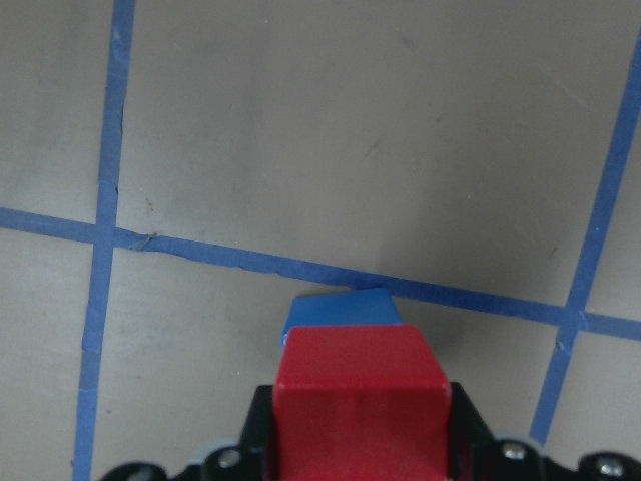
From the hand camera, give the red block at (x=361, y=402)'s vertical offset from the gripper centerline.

Up 1.9 cm

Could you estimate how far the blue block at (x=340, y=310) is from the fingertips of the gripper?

5.5 cm

